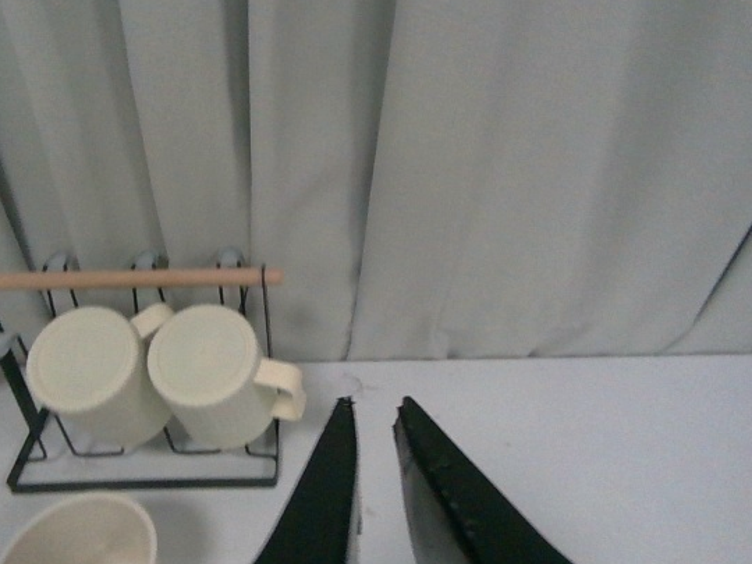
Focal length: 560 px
Hey, how wide's the cup at (224, 392)?
Options: 8 cm | 16 cm
-> 8 cm
From this vantage point, how far off is the cup at (224, 392)?
Options: 23 cm | 36 cm | 56 cm
-> 36 cm
